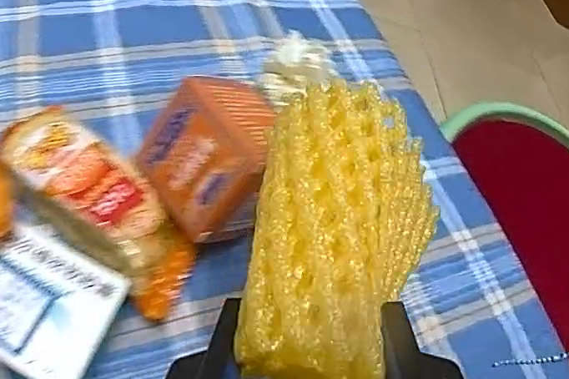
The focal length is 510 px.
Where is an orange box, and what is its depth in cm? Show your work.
Position in the image: (203, 153)
Edge pixels: (185, 233), (218, 78)
Span in the image = √((218 − 185)² + (233 − 78)²) = 158 px
Actual span ≈ 6.1 cm
Distance = focal length × actual span / span in the image = 510 × 6.1 / 158 = 19.7 cm
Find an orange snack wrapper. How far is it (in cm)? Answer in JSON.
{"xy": [69, 175], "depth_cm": 18.4}
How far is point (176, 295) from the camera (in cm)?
19.1
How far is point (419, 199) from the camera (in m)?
0.147
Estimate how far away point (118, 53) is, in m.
0.260
